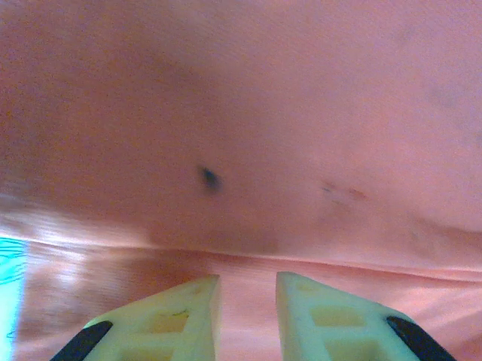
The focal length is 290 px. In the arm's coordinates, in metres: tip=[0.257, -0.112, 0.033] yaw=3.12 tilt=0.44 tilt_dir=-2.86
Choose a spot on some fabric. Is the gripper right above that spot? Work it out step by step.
Fabric: at (328, 114)
Going straight down, the gripper lands at: (226, 256)
Gap right in the picture ≈ 0.042 m
Gap up in the picture ≈ 0.050 m
Picture right, in the arm's axes = (cos(yaw), sin(yaw)) = (cos(3.12), sin(3.12)) = (-1.000, 0.022)
Picture up, in the arm's axes = (-sin(yaw), cos(yaw)) = (-0.022, -1.000)
Move = gap right · picture right + gap up · picture up = 0.042 · (-1.000, 0.022) + 0.050 · (-0.022, -1.000) = (-0.043, -0.049) m
Goal = tip + move = (0.257, -0.112) + (-0.043, -0.049) = (0.214, -0.161) m
Distance to move = √((-0.043)² + (-0.049)²) = 0.065 m
Lined up (within 0.02 m)? 0.065 ≥ 0.02, so no
